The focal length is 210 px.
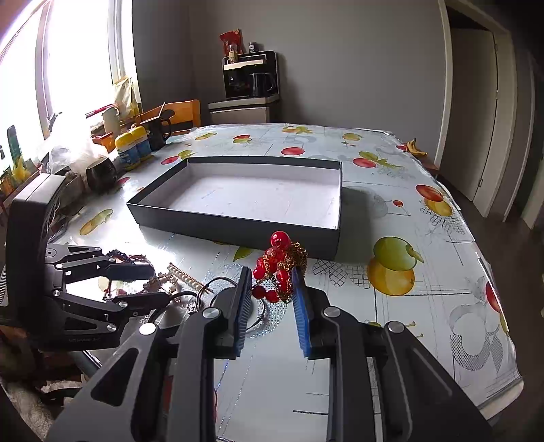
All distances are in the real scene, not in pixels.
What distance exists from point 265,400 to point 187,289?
128 mm

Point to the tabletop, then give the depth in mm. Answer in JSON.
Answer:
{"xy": [425, 272], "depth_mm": 175}

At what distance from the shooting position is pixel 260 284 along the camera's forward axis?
131 mm

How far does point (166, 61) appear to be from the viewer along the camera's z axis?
99.3cm

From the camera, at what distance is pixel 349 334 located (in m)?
0.064

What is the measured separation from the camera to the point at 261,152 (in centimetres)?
47.4

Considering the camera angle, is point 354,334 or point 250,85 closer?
point 354,334

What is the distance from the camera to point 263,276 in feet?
0.405

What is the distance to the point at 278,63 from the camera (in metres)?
1.162

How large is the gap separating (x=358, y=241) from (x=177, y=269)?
0.670ft

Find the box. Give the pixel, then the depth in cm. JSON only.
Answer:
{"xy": [238, 224], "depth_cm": 21.0}

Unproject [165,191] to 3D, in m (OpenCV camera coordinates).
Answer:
(-0.184, -0.056, 0.335)

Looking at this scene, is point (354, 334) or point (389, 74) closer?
point (354, 334)

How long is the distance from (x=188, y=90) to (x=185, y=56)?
312mm

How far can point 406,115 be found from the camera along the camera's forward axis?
112.0 centimetres

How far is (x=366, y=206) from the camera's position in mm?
276

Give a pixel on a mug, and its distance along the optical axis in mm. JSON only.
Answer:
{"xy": [100, 172], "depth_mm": 380}

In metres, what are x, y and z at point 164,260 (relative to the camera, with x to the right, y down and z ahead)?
(-0.125, 0.044, 0.222)

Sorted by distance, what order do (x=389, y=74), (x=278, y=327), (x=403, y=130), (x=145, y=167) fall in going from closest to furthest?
(x=278, y=327) → (x=145, y=167) → (x=389, y=74) → (x=403, y=130)

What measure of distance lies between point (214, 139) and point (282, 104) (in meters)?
0.989
